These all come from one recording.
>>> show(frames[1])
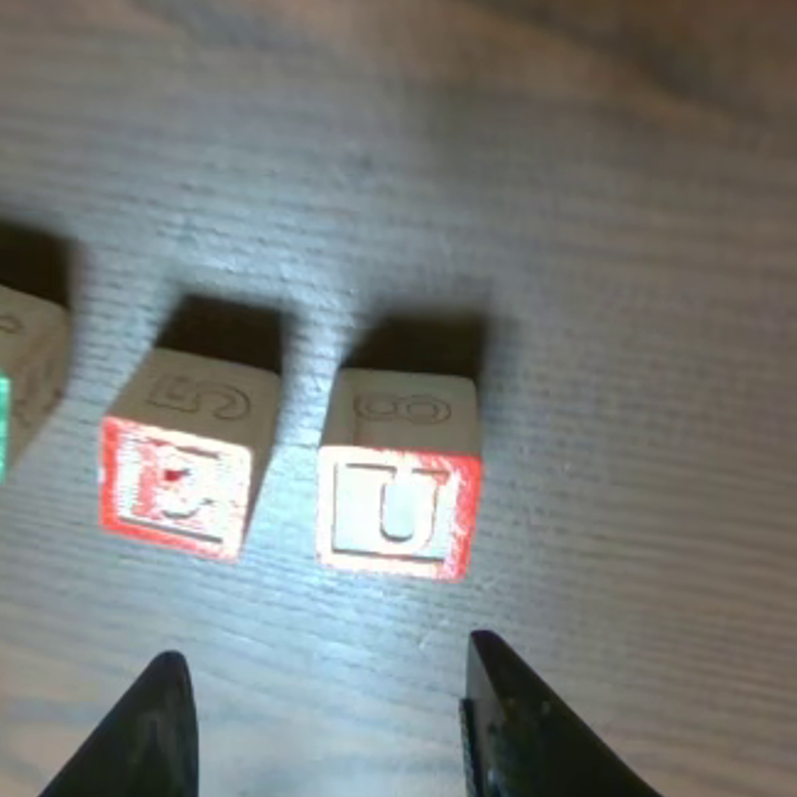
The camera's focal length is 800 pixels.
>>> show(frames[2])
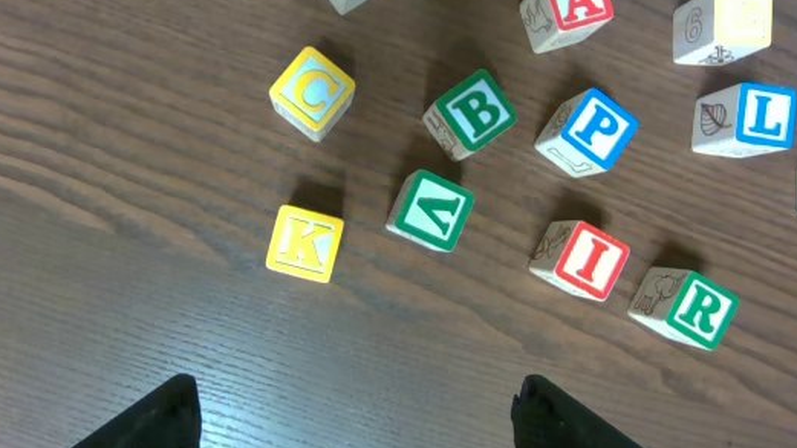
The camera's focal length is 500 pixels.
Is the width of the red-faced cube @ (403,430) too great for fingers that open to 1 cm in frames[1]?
yes
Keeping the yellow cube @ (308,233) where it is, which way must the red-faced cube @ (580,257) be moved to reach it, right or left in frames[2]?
left
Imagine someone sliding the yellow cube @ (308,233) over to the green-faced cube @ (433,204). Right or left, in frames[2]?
right
